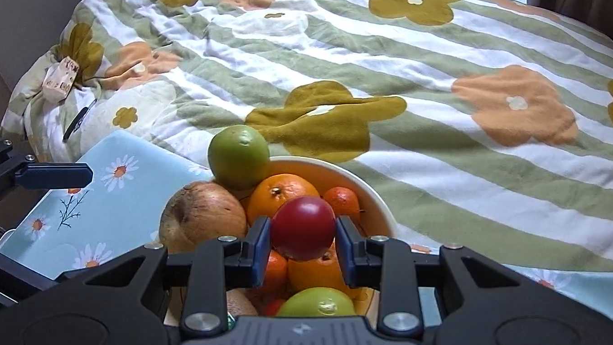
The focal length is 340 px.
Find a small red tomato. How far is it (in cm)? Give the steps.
Pixel: (304, 224)
Edges: (302, 196), (302, 260)
Span in the image = 260 - 196 = 64 px
True span ≈ 2.7 cm
Depth = focal length * true span / span in the image = 340 * 2.7 / 64 = 14.3 cm
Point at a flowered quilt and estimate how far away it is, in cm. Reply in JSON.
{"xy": [500, 125], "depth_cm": 55.2}
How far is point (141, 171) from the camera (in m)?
0.37
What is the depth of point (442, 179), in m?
0.51
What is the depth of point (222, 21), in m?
1.01
